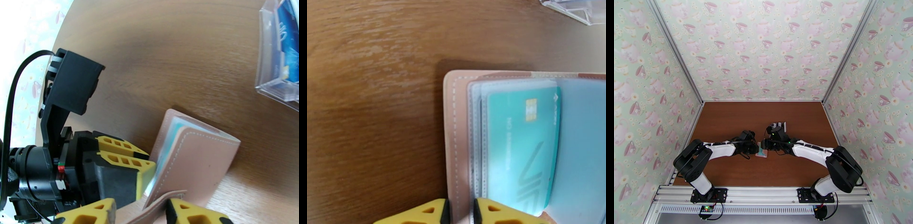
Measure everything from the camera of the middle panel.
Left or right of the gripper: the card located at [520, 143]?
Pretty sure it's right.

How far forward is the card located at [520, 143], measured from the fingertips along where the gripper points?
Looks like 1.6 cm.

